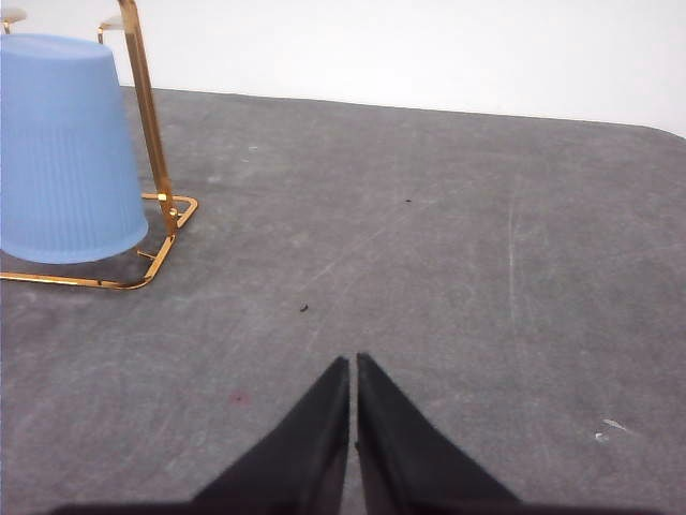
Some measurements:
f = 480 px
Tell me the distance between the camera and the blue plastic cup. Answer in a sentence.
The distance from the camera to the blue plastic cup is 256 mm.
